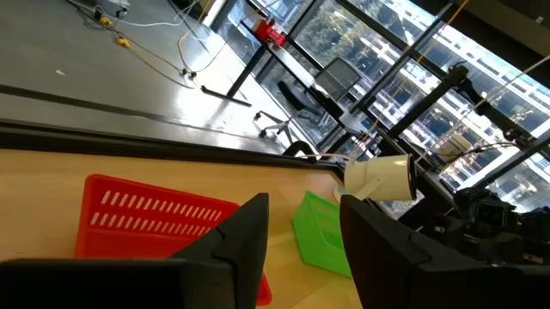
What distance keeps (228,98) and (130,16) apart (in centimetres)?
138.2

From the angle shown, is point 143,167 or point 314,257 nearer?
point 143,167

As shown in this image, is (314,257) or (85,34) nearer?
(314,257)

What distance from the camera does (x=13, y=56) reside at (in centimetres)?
153.9

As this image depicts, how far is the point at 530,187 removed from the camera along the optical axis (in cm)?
261.2

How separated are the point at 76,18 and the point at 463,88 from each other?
2806 millimetres

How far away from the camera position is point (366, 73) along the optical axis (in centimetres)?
360.1

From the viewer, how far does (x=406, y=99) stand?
133.01 inches

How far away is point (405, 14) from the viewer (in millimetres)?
3315

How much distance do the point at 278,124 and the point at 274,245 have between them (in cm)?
287.5

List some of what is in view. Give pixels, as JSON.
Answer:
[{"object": "red mesh basket", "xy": [155, 215]}]

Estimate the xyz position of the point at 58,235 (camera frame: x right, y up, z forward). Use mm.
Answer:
(-181, -65, 227)

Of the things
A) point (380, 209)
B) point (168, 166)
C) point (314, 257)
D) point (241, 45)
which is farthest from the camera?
point (241, 45)

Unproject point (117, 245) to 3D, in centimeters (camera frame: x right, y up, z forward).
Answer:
(-14.5, -8.0, 24.9)

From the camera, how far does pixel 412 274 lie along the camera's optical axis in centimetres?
5.7

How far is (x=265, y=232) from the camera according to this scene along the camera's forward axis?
0.10 m

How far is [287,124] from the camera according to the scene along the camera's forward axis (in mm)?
3262

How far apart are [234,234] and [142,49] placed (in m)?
3.09
